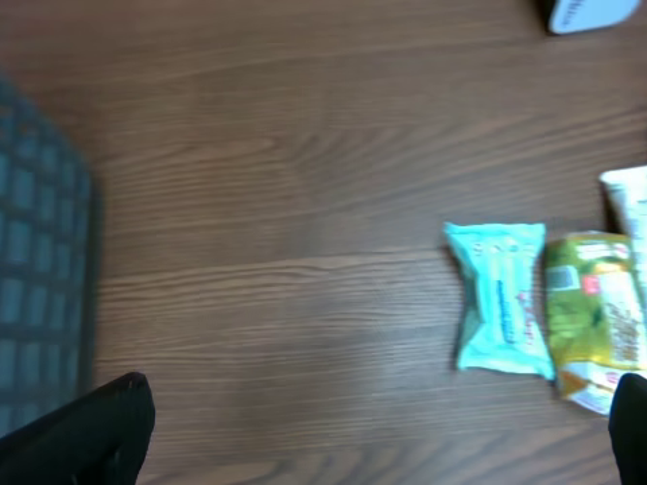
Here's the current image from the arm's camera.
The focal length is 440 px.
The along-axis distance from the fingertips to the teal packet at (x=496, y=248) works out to 251mm.
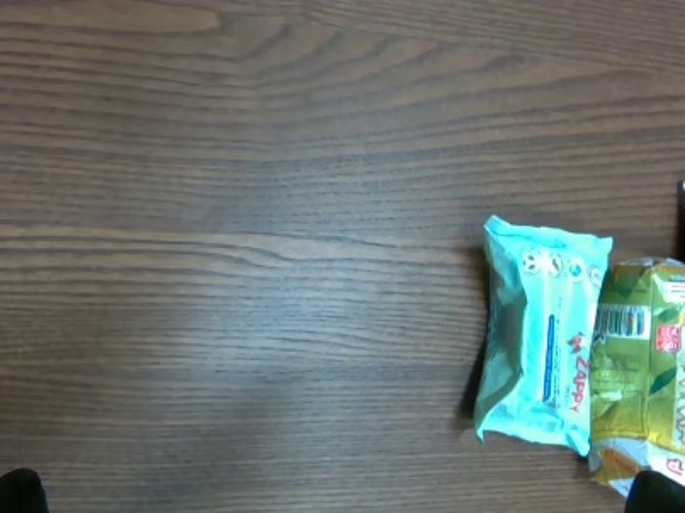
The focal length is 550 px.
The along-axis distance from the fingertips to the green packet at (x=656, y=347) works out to 202mm.
